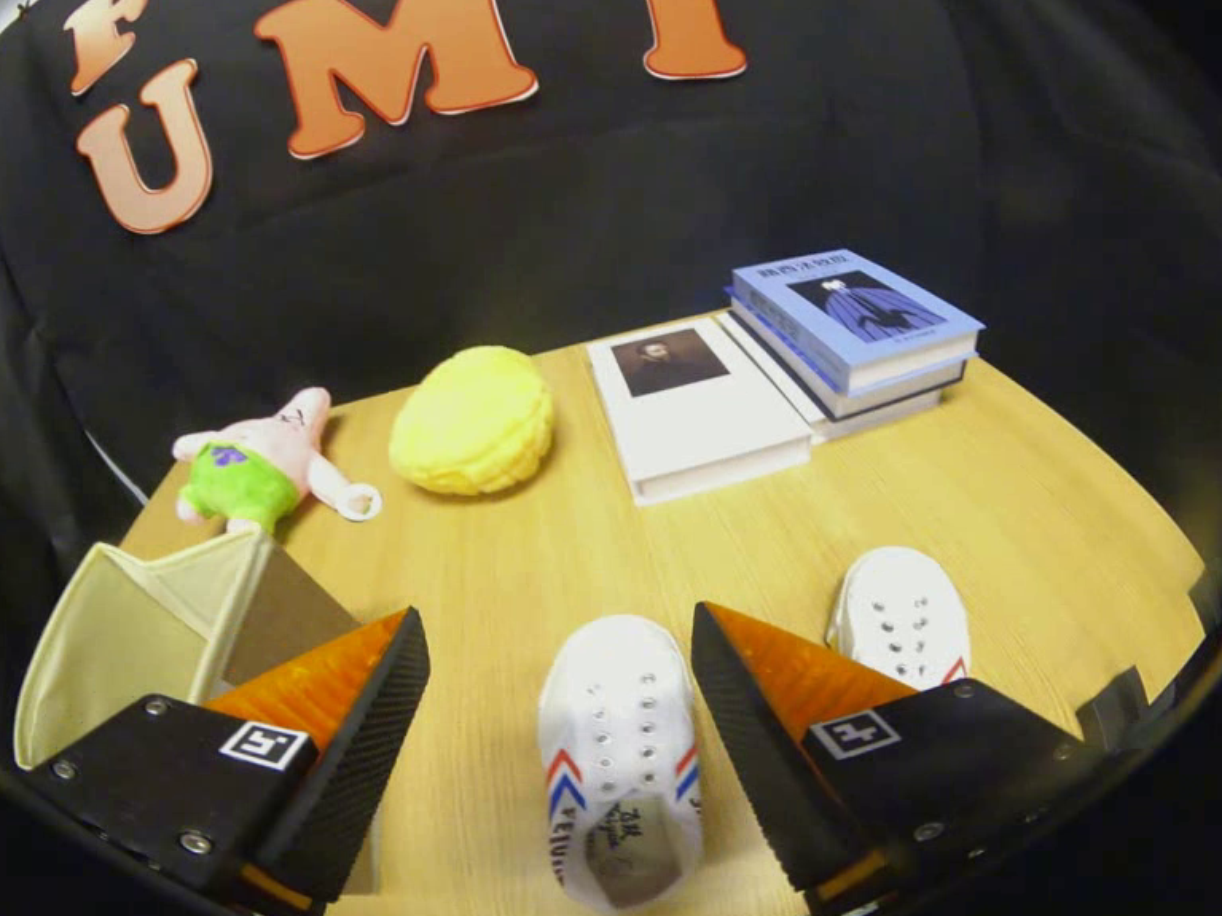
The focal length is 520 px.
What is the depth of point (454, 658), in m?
0.302
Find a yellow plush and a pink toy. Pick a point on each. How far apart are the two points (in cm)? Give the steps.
Yellow plush: at (473, 429), depth ≈ 40.9 cm
Pink toy: at (262, 464), depth ≈ 44.8 cm
Gap across the image ≈ 22.5 cm
Depth gap = 44.8 − 40.9 = 3.9 cm
Distance = √(gap across the image² + depth gap²) = √(22.5² + 3.9²) = 22.8 cm
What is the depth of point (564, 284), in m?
0.731
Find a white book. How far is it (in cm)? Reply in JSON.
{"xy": [708, 429], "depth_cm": 41.3}
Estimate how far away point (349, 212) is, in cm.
64.5
